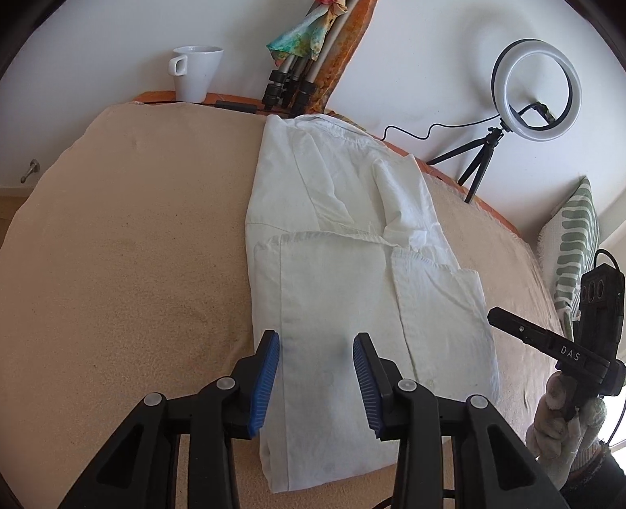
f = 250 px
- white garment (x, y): [343, 251]
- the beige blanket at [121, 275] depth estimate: 14.0 cm
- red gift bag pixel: not in frame
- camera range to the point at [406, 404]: 6.6 cm
